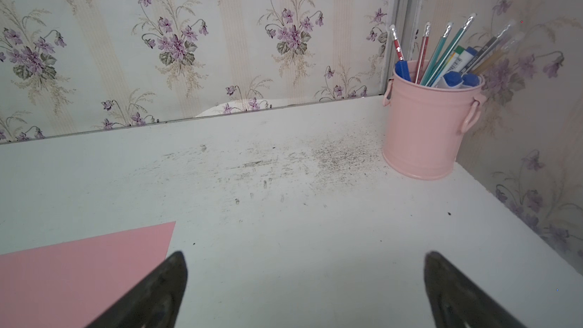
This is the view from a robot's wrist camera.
Operator: To line the tool tip up with the pink sheet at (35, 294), do you move up or down in the image?
Robot: down
Operator: Is the target, the pink sheet, left or right of where the fingers are?
Robot: left
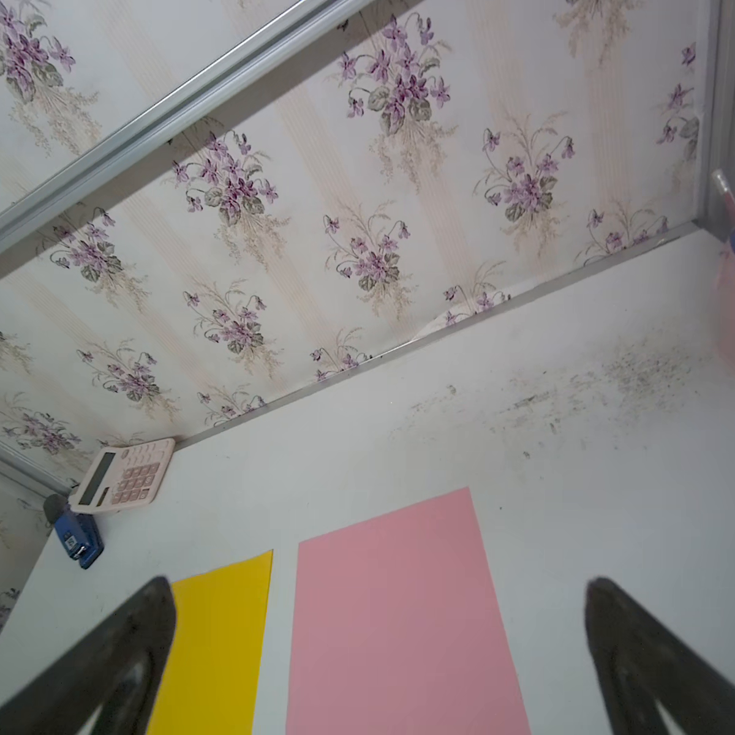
Operator: To line the tool tip up with the pink sheet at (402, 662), do you move up or down in the image?
Robot: down
Operator: Is the target, the pink sheet, left or right of where the fingers are?
Robot: right
